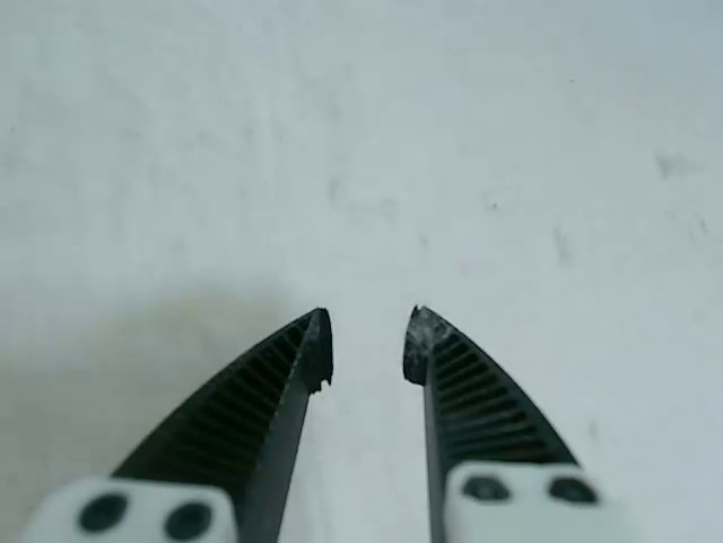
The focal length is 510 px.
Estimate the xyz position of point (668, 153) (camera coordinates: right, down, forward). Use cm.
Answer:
(14.2, -5.7, 24.6)

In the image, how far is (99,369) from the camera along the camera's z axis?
0.470 feet

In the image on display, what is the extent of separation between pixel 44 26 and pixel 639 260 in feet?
0.804

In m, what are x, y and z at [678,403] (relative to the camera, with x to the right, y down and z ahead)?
(0.131, 0.056, 0.219)

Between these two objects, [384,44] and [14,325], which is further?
[384,44]

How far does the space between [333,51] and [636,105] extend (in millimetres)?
151

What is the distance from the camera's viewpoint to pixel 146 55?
0.558 feet

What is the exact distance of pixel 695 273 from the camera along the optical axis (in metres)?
0.241

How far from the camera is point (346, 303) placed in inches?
6.94

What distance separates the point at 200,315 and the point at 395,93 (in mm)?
113

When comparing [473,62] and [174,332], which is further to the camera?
[473,62]

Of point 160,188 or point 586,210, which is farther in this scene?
point 586,210

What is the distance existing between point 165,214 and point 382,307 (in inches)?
3.06

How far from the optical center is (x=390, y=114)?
7.82 inches

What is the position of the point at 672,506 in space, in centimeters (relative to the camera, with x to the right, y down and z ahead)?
(12.1, 9.5, 20.6)

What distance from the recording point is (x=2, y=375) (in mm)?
138

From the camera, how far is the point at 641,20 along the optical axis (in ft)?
0.862

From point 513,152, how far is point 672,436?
13.7 cm

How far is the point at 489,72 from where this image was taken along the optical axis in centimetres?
22.1

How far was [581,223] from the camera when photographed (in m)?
0.220

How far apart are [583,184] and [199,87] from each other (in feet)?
0.530
